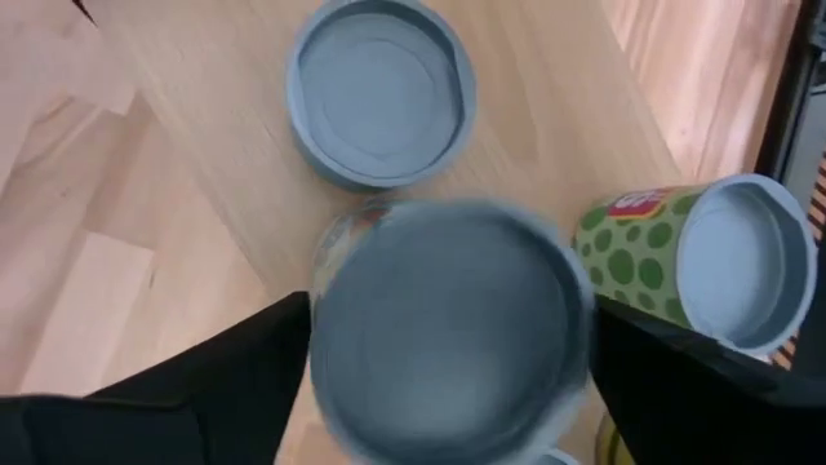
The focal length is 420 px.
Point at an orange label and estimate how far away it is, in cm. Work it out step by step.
Location: (638, 204)
Opposite edges: (609, 209), (664, 201)
Span in the image = sqrt((664 - 609)**2 + (209 - 201)**2) = 56 px
Physical span ~ 2.3 cm
Distance from the camera = focal length * physical span / span in the image = 420 * 2.3 / 56 = 17.2 cm
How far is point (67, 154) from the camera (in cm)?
26.8
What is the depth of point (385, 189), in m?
0.153
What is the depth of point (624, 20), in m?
0.379
